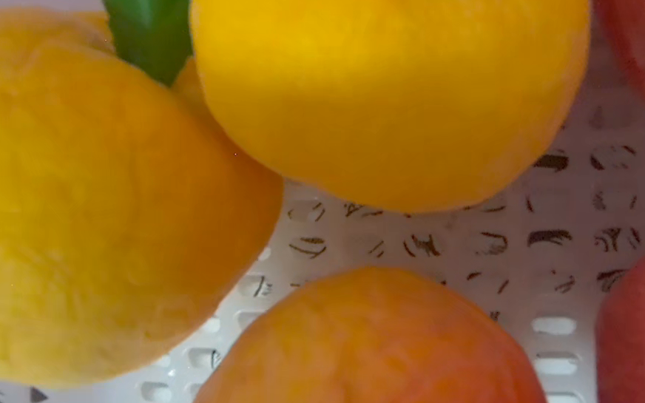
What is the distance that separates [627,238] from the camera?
119 millimetres

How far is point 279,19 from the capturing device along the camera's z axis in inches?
2.77

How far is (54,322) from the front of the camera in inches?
3.40

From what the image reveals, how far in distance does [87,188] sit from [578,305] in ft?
0.37

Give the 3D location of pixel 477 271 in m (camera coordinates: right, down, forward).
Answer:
(0.041, 0.017, 0.129)

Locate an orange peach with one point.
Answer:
[366,364]

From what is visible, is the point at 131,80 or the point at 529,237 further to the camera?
the point at 529,237

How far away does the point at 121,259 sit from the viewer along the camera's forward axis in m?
0.09

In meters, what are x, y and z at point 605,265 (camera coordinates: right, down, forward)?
(0.072, 0.015, 0.120)

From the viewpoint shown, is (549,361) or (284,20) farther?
(549,361)

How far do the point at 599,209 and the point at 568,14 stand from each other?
2.68 inches

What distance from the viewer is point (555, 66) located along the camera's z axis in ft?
0.23

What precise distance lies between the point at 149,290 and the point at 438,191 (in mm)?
52

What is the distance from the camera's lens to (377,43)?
0.07 m

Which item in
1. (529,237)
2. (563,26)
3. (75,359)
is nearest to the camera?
(563,26)

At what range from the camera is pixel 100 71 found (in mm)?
81

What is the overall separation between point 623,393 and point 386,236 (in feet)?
0.23

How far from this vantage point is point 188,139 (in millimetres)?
83
